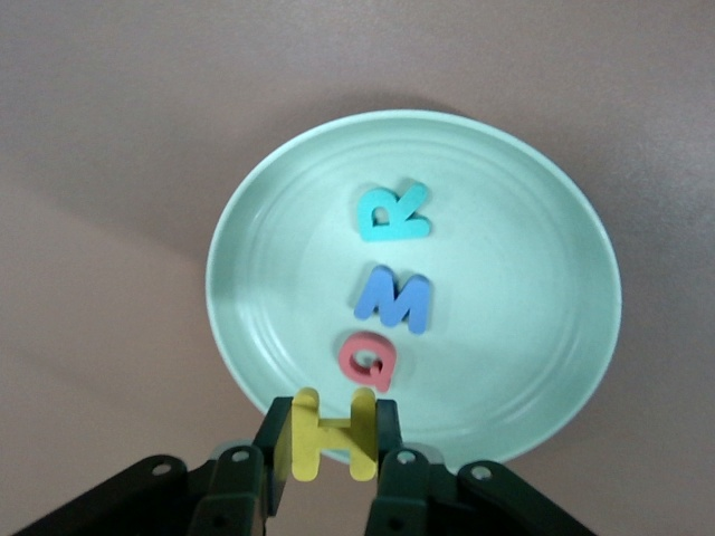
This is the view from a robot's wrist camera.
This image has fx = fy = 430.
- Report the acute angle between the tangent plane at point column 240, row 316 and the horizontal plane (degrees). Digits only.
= 43
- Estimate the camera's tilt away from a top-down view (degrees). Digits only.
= 25
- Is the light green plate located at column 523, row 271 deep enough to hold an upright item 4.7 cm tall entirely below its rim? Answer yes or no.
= no
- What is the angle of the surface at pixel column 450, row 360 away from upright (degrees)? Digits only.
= 88
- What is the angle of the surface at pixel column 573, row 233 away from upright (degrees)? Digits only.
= 35
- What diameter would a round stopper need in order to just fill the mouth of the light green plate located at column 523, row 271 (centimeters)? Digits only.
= 18.6
